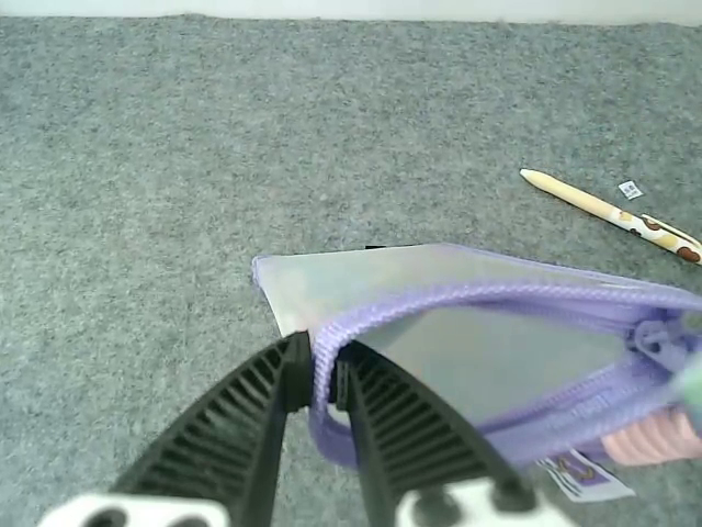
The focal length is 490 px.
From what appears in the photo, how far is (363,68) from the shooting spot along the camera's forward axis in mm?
346

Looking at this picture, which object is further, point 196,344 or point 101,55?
point 101,55

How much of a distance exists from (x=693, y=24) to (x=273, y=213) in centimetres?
36.0

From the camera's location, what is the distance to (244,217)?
30.0 cm

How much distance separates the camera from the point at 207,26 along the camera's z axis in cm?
35.0

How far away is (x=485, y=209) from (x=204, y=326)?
184mm

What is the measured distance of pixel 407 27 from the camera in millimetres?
361

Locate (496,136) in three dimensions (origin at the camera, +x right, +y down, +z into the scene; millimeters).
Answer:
(99, -86, 332)

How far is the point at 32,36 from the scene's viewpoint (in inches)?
13.34

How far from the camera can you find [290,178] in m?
0.311

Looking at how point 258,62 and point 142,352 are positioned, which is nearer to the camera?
point 142,352

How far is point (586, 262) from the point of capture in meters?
0.303

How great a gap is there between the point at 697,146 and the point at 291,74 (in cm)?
28.2

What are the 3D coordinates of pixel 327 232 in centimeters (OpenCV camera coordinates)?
(-1.3, -2.0, 30.0)

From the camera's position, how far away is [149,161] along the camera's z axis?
0.309 m

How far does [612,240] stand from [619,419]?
0.618 feet

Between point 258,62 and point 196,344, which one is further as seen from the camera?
point 258,62

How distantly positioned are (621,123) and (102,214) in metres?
0.344

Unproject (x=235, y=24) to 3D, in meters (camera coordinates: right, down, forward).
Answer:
(-0.080, -0.171, 0.352)

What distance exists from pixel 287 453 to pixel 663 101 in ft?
1.132

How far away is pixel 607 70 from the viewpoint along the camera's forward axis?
358 millimetres
